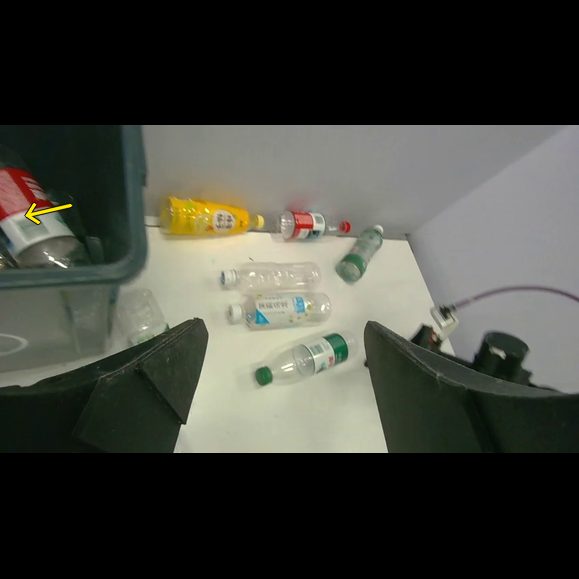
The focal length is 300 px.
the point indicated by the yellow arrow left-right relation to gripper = Left.
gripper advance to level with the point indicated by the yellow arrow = 17.9cm.
